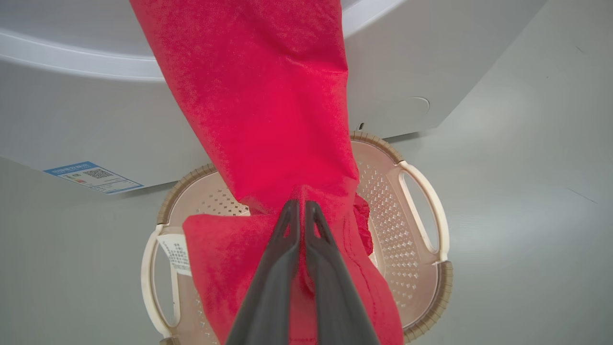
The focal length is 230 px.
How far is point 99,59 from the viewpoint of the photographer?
189 millimetres

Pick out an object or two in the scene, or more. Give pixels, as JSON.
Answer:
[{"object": "clothes", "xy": [267, 119]}, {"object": "basket", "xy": [426, 201]}]

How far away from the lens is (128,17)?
168 millimetres
